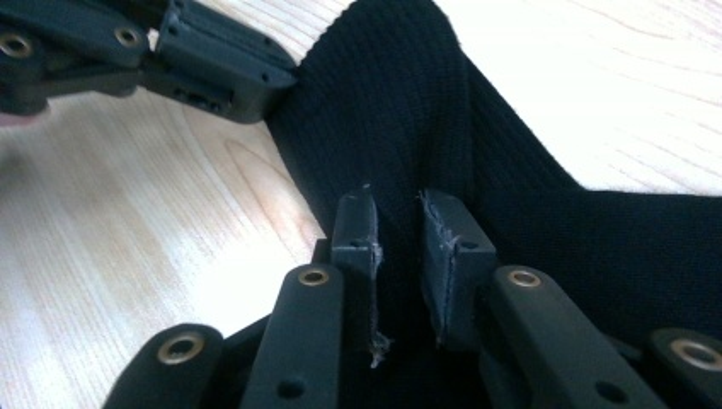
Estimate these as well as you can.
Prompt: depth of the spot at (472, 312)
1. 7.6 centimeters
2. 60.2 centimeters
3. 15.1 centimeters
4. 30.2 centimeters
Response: 1. 7.6 centimeters

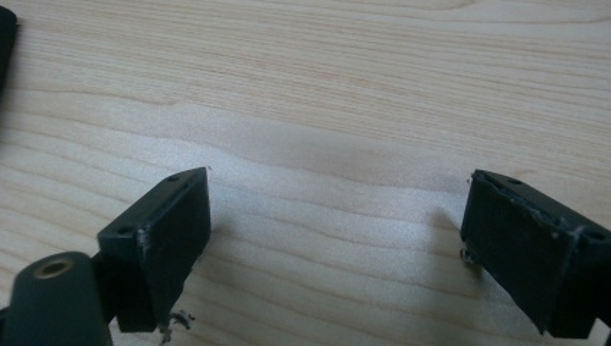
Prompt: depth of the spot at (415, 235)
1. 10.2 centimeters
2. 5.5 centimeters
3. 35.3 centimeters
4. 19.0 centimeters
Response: 1. 10.2 centimeters

